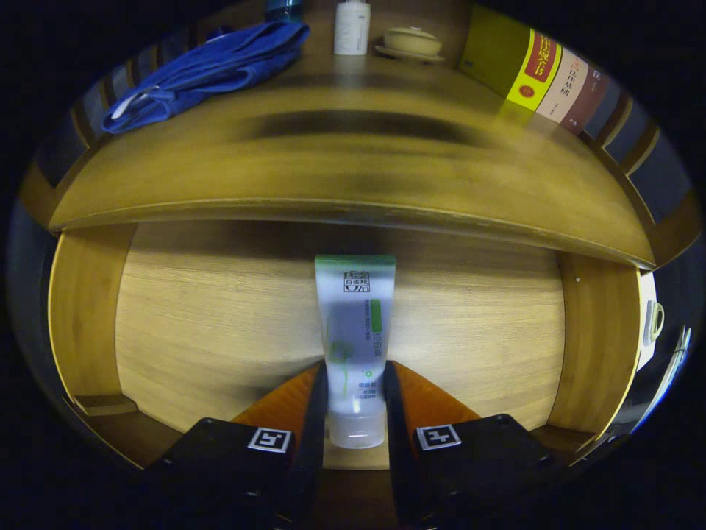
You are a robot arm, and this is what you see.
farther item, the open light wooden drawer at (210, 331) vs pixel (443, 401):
the open light wooden drawer at (210, 331)
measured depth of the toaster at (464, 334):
not visible
